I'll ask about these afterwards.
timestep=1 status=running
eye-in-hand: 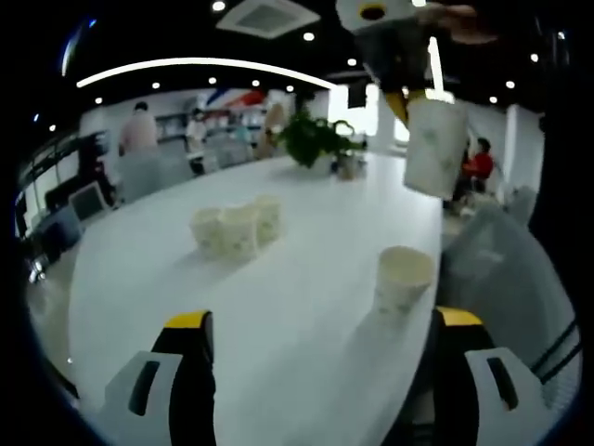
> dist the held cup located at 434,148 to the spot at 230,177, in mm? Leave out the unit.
1010
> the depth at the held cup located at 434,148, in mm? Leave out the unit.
141
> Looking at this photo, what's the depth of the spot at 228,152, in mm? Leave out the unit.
2360
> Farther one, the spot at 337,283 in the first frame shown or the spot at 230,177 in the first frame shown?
spot at 230,177 in the first frame shown
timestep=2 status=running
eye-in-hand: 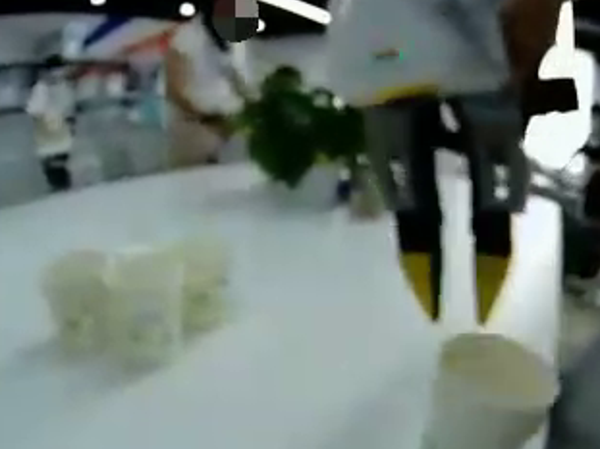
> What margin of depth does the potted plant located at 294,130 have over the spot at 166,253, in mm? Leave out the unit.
457
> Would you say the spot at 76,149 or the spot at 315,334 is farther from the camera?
spot at 76,149
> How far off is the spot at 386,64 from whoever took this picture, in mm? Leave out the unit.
139
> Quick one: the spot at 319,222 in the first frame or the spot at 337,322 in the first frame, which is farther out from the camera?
spot at 319,222 in the first frame
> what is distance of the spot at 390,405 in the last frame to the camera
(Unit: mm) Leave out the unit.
303
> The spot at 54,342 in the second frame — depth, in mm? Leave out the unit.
348
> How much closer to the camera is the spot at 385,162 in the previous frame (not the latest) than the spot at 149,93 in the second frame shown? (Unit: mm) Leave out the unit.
2196
